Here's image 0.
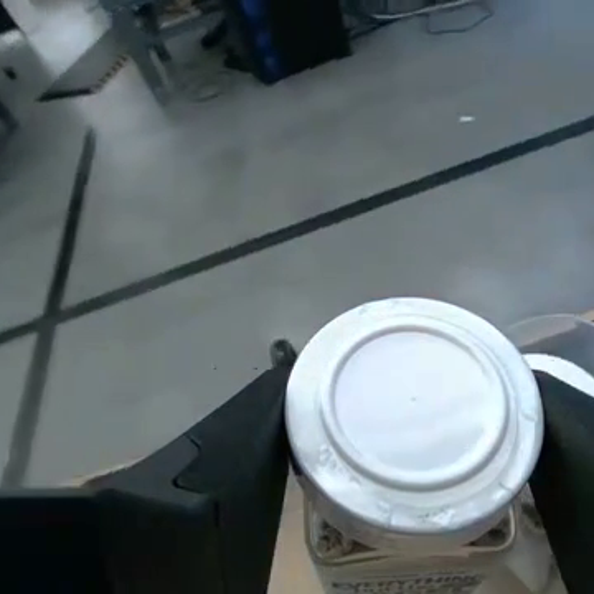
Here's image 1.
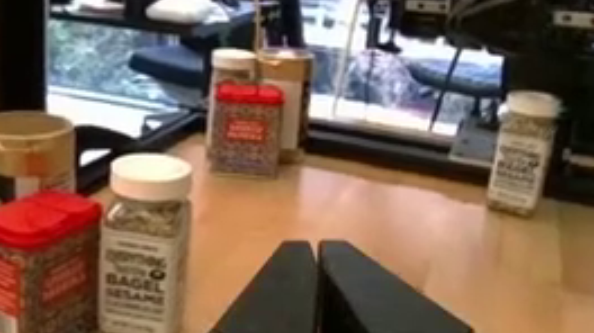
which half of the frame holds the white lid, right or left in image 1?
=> Left
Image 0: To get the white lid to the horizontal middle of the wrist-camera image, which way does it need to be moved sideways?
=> Left
